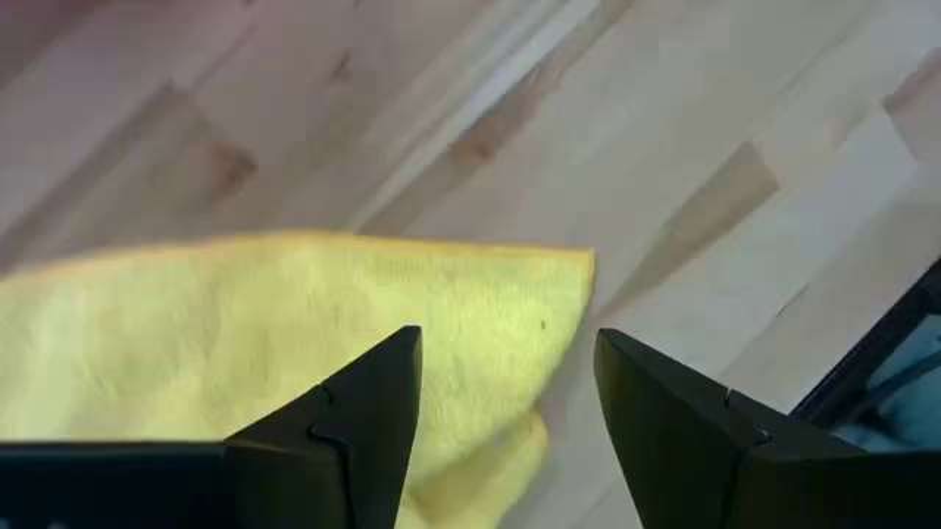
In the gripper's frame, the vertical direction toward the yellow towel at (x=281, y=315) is down.
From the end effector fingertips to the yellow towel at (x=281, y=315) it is 0.110 m.
